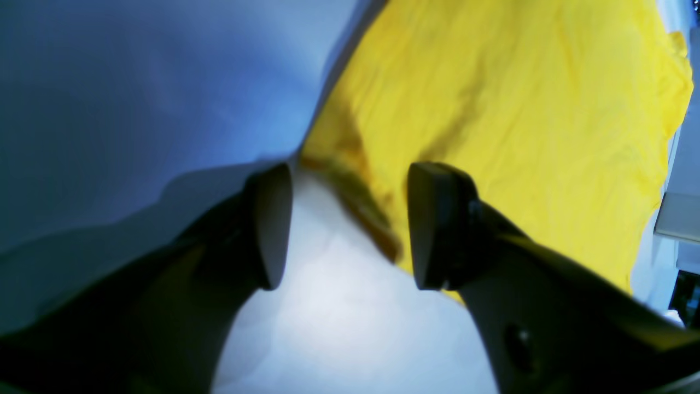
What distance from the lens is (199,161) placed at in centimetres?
9.0

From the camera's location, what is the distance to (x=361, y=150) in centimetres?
12.6

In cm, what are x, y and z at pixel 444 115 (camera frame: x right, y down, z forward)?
(4.6, -4.4, 15.5)

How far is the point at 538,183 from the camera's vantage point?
0.749 feet

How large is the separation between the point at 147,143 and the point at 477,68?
0.161 m

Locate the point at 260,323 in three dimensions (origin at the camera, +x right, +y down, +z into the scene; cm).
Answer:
(-3.6, 4.6, 11.0)

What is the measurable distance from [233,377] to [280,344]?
0.019 metres

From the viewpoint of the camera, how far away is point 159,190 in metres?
0.085

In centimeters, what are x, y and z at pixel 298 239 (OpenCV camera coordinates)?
(-2.2, 1.5, 11.4)

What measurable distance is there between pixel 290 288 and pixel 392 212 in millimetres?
57

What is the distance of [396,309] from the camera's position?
0.153 m

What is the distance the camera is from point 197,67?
0.282 ft

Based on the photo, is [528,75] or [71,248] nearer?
[71,248]

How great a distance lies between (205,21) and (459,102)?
4.91 inches

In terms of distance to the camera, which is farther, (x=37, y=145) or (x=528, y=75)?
(x=528, y=75)

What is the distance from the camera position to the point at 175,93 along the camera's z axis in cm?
8.4

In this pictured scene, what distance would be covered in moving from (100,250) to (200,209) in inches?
1.04

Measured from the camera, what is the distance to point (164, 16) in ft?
0.262

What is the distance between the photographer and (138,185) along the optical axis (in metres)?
0.082

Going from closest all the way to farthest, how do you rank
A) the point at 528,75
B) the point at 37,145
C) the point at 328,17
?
the point at 37,145
the point at 328,17
the point at 528,75

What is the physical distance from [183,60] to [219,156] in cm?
2.8

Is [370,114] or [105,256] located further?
[370,114]

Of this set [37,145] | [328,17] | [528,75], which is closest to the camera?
[37,145]
